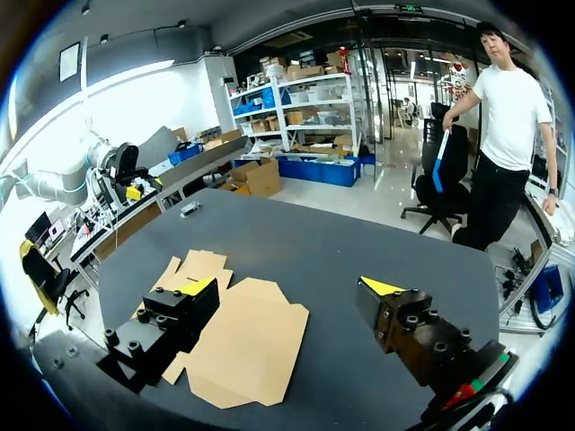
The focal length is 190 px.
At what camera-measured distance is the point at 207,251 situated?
1.539 ft

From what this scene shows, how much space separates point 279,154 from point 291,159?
20.9cm

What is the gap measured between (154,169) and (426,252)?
294.1 centimetres

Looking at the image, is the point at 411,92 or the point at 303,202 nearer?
the point at 303,202

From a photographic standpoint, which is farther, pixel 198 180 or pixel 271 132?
pixel 271 132

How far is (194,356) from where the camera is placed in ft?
0.77

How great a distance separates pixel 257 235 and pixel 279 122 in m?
2.64

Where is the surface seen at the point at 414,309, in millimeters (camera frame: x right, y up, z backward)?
(55, -41, -63)

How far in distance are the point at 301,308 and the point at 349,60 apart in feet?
8.08

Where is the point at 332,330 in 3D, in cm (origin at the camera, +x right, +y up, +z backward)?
(6.9, -18.6, -26.0)

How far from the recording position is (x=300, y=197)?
2181 mm

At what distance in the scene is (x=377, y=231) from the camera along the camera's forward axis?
437 mm

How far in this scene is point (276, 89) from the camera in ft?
7.68

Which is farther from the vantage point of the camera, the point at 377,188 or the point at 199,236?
the point at 377,188

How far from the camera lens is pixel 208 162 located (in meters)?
2.02

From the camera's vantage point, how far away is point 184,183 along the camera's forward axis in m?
1.86

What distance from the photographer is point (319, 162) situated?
2.28 meters
